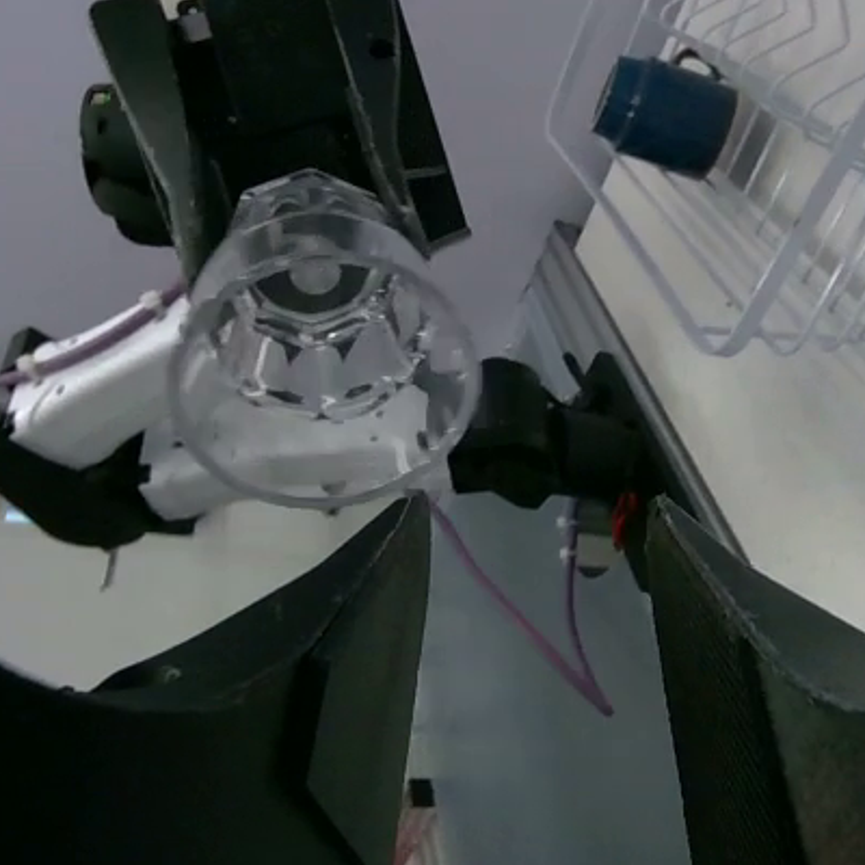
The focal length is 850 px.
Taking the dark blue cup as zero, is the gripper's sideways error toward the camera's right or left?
left
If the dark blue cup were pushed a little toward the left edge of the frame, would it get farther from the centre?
no
